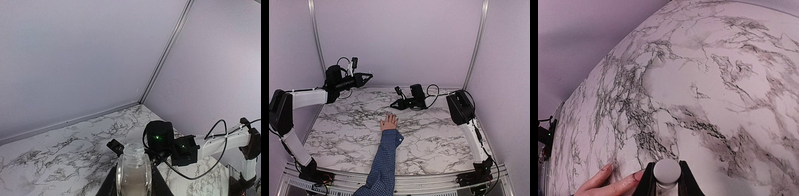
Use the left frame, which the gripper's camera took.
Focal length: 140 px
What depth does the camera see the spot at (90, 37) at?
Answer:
385 mm
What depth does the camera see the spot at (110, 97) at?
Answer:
666 mm
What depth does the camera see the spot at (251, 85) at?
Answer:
548 mm
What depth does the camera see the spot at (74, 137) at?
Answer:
440 mm
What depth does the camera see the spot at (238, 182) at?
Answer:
483 mm
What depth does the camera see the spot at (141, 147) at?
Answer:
83 mm
